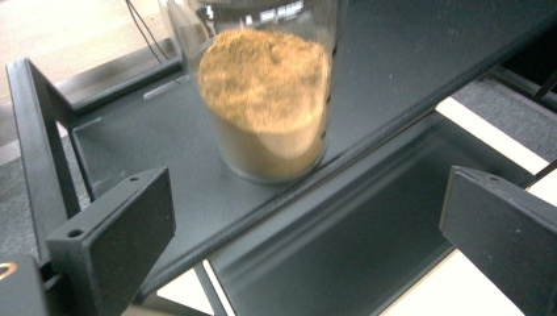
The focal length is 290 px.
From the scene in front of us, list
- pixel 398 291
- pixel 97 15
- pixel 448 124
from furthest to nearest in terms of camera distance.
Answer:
pixel 97 15
pixel 448 124
pixel 398 291

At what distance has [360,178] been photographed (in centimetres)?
47.1

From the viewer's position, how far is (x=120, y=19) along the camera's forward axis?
1.404m

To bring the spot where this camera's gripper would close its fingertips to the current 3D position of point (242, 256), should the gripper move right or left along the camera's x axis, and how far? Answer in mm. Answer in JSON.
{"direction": "left", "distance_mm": 62}

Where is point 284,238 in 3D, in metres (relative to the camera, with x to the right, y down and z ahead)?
(0.008, 0.118, 0.420)

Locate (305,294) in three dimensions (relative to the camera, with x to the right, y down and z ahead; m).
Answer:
(0.035, 0.179, 0.374)

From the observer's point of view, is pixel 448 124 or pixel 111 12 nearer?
pixel 448 124

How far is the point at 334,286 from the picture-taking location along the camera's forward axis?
377 mm

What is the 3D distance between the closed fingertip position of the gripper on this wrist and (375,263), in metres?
0.332

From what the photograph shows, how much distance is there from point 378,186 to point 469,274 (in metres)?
0.168

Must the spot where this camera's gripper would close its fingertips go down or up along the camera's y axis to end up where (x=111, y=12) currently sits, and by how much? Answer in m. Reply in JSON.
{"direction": "up", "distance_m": 0.711}

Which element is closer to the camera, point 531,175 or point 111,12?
point 531,175

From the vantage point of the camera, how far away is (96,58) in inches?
57.94

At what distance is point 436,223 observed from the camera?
416 millimetres

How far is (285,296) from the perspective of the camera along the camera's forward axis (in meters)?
0.374

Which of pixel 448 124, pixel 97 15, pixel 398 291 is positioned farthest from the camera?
pixel 97 15

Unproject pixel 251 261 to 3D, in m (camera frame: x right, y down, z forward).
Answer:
(-0.038, 0.146, 0.404)

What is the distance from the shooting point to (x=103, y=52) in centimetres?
146.4

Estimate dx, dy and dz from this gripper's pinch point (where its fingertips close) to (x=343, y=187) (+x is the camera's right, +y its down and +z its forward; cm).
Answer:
(9.5, 4.0, 34.9)

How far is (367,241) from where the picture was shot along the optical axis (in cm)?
40.9

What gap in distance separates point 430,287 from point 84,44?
67.55 inches

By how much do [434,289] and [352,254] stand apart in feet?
0.377

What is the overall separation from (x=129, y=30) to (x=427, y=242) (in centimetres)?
163.9

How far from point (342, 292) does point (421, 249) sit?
0.128 metres

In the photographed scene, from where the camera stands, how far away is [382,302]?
362mm

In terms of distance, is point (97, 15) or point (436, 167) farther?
point (97, 15)

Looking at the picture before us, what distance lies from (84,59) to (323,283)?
5.386ft
